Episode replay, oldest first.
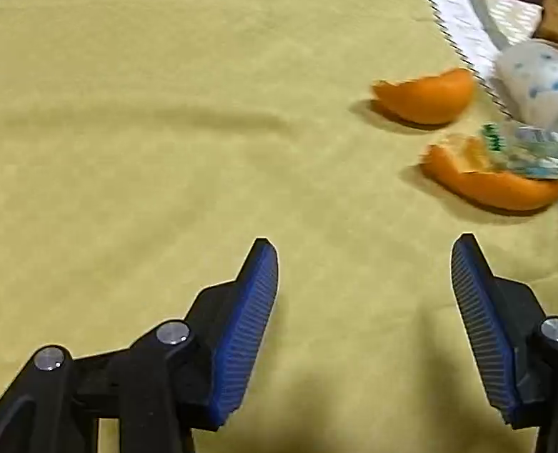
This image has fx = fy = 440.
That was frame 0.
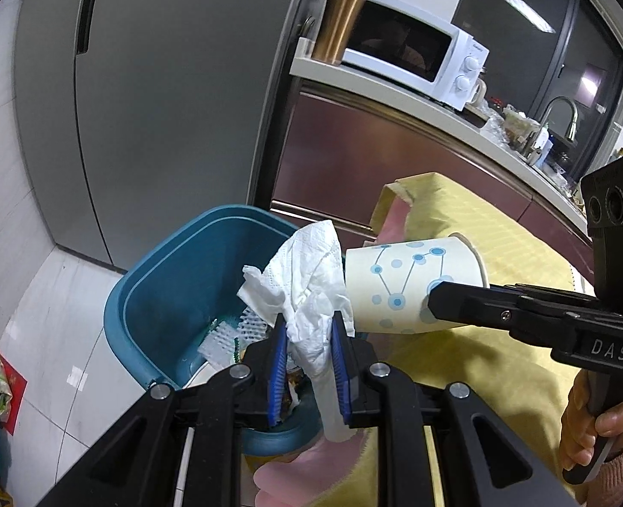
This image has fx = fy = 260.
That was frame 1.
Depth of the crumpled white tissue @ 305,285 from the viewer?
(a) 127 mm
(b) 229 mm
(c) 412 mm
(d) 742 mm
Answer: a
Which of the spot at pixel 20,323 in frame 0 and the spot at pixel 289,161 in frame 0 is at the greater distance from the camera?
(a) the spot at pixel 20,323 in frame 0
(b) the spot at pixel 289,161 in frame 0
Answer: b
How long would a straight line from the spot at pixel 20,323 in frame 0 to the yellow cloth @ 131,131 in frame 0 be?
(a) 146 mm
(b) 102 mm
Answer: b
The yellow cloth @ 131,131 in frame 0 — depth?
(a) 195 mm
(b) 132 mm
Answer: a
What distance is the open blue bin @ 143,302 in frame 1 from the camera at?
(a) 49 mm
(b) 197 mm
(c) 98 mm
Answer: b
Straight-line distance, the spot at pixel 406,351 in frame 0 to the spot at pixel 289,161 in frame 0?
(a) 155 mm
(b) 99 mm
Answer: b
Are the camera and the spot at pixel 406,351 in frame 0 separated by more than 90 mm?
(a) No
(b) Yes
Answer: b
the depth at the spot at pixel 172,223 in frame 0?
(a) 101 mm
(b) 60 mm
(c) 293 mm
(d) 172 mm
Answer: d
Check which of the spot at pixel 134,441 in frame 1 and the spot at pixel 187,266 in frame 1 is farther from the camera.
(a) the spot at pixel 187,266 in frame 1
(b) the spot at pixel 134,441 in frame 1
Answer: a
